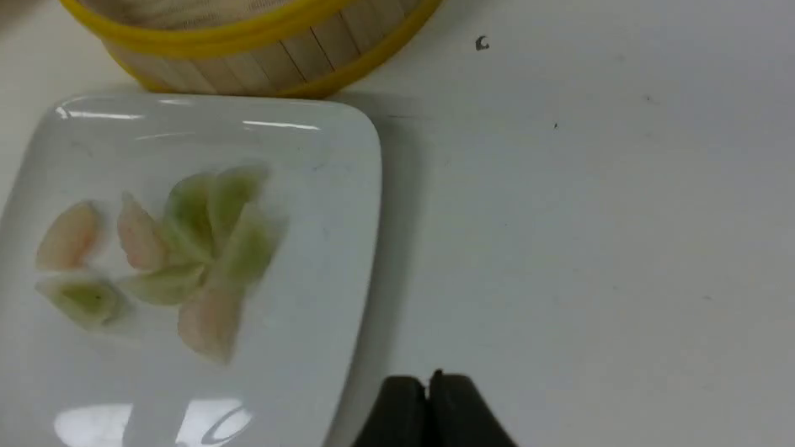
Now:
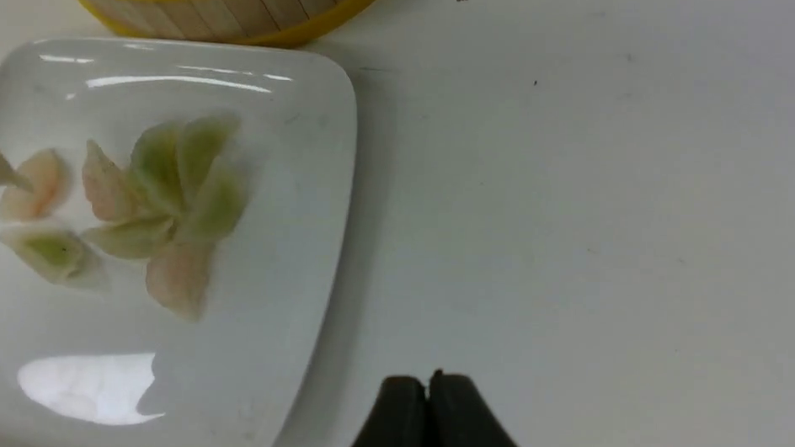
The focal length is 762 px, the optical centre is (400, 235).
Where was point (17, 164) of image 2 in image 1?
[53, 217]
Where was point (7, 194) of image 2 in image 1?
[43, 246]
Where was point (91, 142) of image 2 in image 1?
[126, 194]
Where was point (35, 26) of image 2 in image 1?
[74, 85]
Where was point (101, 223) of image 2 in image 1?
[135, 271]
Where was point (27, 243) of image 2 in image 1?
[63, 292]
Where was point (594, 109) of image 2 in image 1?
[615, 150]
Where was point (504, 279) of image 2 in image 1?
[529, 319]
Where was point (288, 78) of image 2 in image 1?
[315, 128]
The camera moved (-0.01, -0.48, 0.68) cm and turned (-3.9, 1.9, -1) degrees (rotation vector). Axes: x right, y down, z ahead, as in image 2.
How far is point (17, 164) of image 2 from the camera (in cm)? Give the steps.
Same point in image 1: (53, 217)
Lens distortion: small
Without the rotation = (53, 217) rotated by (3.9, -1.9, 1) degrees = (21, 158)
Parallax in y = 158 - 164 = -6 px, too small to triangulate
Depth ≈ 44.8 cm
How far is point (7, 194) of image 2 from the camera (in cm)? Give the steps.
Same point in image 1: (43, 246)
Lens distortion: small
Without the rotation = (43, 246) rotated by (3.9, -1.9, 1) degrees = (11, 187)
Parallax in y = 187 - 194 = -7 px, too small to triangulate
Depth ≈ 44.3 cm
